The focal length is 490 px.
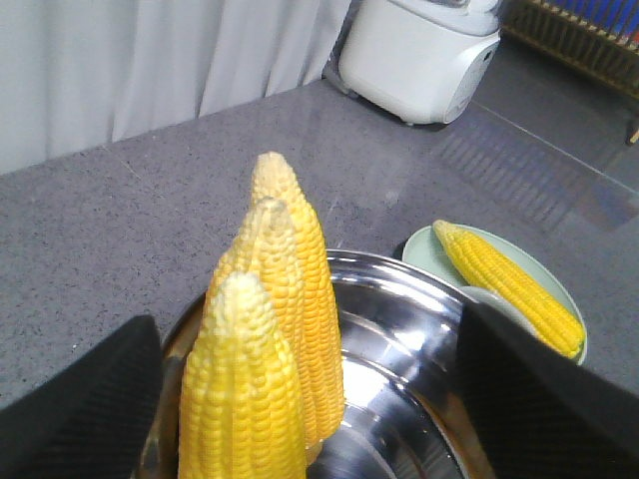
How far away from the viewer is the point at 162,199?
51.6cm

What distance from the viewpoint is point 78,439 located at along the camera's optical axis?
76 millimetres

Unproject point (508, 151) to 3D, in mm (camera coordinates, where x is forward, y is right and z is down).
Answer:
(839, 346, -125)

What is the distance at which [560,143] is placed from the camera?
0.921 meters

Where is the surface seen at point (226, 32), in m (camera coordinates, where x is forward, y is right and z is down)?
(0.579, -0.094, -0.227)

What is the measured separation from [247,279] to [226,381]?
34mm

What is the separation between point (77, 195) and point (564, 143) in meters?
0.845

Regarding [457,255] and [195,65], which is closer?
[457,255]

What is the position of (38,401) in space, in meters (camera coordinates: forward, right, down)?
(0.078, -0.042, 0.028)

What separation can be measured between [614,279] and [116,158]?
0.638 meters

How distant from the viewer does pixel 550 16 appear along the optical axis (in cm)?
113.6

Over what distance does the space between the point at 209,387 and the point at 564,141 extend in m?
0.955

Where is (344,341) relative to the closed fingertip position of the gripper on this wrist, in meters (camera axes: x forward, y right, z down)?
(0.224, 0.027, 0.052)

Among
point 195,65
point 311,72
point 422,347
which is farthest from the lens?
point 311,72

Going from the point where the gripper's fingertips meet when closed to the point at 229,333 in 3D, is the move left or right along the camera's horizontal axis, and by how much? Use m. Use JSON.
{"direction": "left", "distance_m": 0.025}

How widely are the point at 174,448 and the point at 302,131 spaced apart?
551 mm

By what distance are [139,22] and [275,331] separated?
415 mm

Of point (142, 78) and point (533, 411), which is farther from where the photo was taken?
point (142, 78)

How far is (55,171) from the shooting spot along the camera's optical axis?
1.636ft

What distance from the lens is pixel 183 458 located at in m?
0.180

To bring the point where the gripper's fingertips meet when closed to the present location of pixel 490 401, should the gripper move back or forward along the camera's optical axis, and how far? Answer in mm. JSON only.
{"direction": "back", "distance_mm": 21}

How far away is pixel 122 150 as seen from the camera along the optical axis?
0.558 metres

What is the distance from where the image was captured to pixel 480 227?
2.144ft

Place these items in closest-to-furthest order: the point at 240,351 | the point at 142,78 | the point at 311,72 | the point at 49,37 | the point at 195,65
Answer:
the point at 240,351 < the point at 49,37 < the point at 142,78 < the point at 195,65 < the point at 311,72

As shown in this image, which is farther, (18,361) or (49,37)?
(49,37)

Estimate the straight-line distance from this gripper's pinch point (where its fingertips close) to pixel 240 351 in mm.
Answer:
44

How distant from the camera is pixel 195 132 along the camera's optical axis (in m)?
0.633
